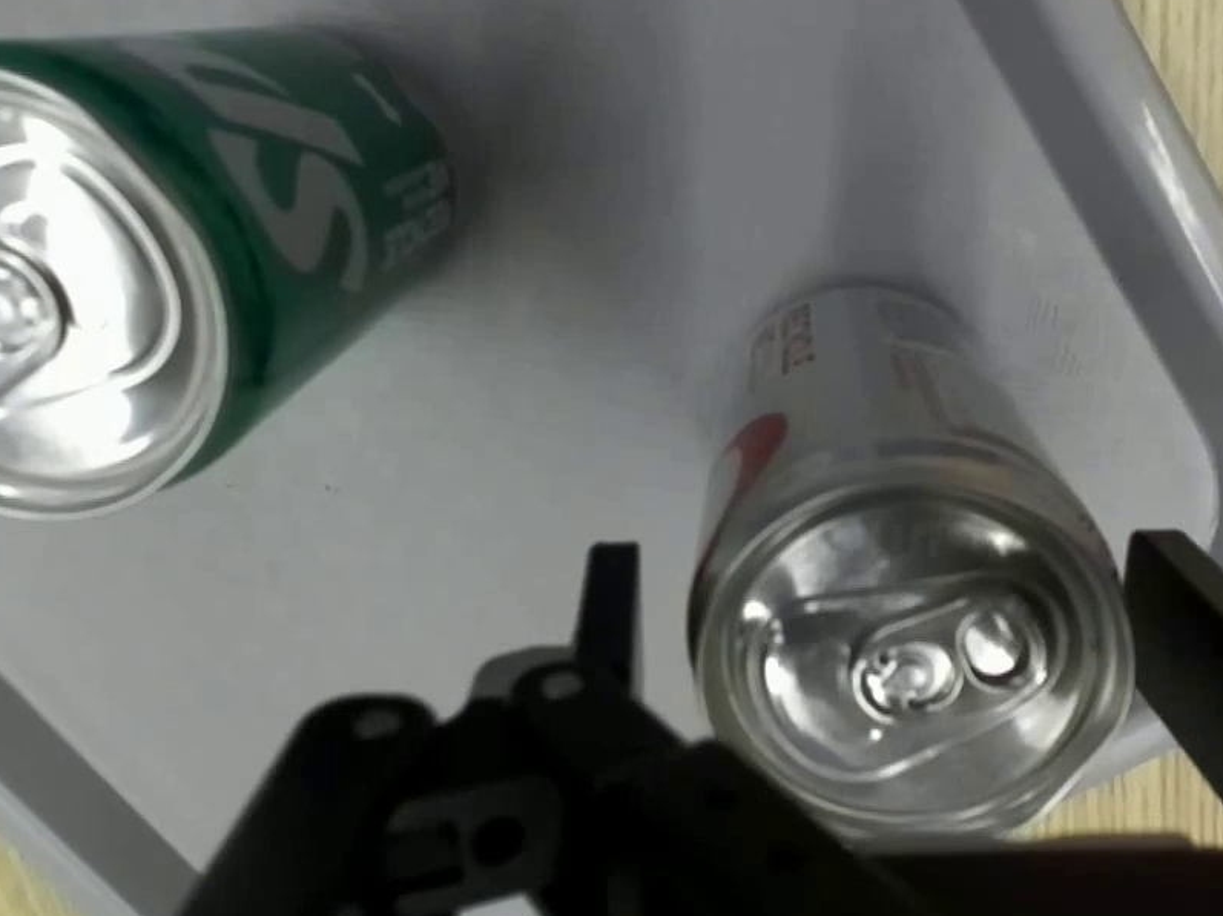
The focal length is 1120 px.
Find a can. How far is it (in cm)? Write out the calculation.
Pixel: (106, 224)
Edges: (106, 38), (127, 502)
Span in pixels = sqrt((127 - 106)**2 + (502 - 38)**2) = 464 px
Actual span ~ 5.6 cm
Distance from the camera = focal length * actual span / span in pixels = 1120 * 5.6 / 464 = 13.5 cm
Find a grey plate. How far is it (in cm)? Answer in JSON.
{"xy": [754, 132], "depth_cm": 21.8}
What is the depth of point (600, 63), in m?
0.215
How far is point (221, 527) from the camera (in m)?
0.256
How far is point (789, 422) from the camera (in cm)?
16.0
